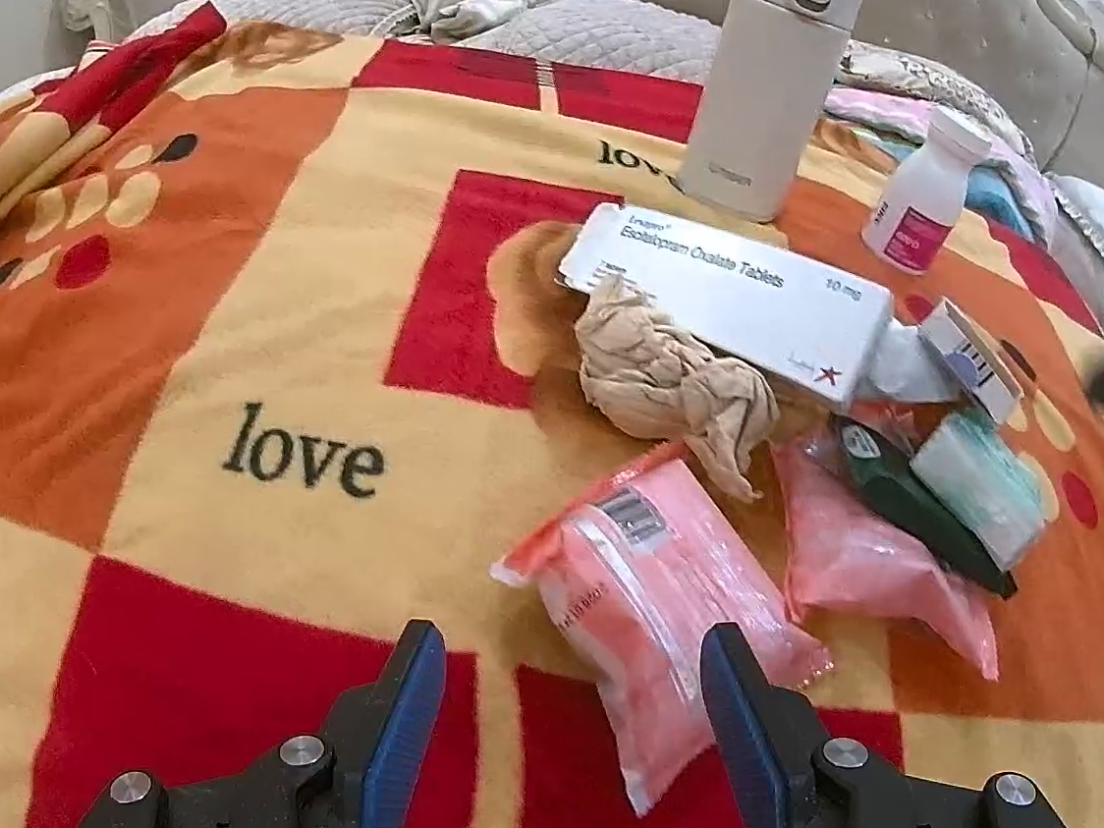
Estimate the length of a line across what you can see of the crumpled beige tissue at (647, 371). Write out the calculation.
Actual size: about 7.1 cm
Edges: (577, 323), (758, 448)
Size in the image = sqrt((758 - 577)^2 + (448 - 323)^2) = 220 px
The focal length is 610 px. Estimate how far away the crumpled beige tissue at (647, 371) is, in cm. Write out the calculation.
Depth = focal length * actual size / size in the image = 610 * 7.1 / 220 = 19.7 cm
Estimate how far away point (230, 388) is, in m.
0.187
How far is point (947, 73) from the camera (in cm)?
77.7
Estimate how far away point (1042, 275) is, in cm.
39.7
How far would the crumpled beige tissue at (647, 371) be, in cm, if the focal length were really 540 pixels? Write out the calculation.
Depth = focal length * actual size / size in the image = 540 * 7.1 / 220 = 17.4 cm
